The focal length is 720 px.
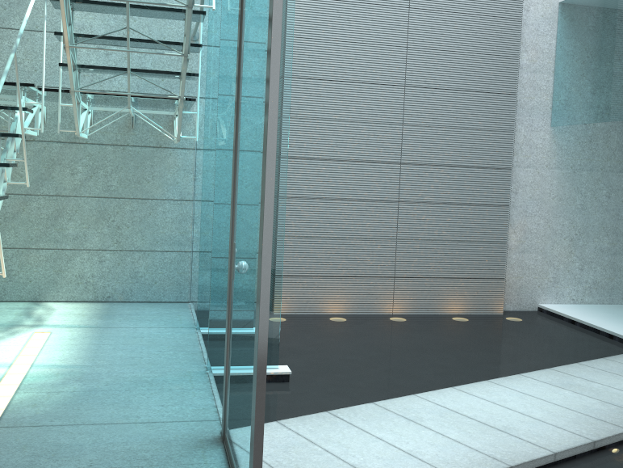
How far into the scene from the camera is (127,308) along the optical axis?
5.37 m

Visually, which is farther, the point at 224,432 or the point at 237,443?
the point at 224,432

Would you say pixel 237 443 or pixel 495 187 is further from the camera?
pixel 495 187

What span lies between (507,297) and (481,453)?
3597 millimetres

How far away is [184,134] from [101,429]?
120 inches

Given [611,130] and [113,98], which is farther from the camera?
[611,130]

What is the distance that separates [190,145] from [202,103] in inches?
27.3

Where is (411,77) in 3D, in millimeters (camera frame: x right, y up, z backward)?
(811, 1263, -5729)

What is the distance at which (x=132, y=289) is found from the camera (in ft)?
18.3

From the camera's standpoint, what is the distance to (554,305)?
634cm

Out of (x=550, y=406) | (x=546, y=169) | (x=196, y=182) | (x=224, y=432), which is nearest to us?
(x=224, y=432)

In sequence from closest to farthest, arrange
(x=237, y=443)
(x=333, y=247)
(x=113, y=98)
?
(x=237, y=443) → (x=113, y=98) → (x=333, y=247)

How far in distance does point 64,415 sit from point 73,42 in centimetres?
208

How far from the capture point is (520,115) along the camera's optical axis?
243 inches

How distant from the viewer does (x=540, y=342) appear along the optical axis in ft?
16.9

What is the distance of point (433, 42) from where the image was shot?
18.9ft

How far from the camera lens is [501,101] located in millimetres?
5916

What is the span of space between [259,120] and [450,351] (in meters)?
3.01

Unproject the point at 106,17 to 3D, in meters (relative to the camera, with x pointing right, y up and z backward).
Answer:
(-1.55, 1.63, -5.34)

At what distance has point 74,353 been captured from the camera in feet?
13.4

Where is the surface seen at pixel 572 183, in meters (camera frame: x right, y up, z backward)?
(2.32, 0.45, -6.35)

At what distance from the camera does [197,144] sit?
534 cm

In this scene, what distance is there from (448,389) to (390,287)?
2.17 metres
